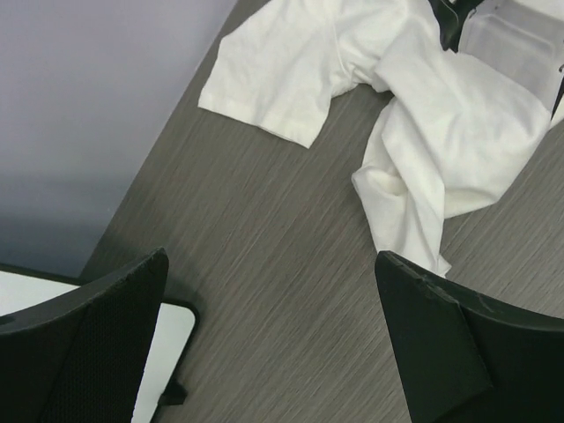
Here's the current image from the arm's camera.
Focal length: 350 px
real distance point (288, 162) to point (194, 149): 0.138m
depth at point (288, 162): 0.379m
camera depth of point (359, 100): 0.349m
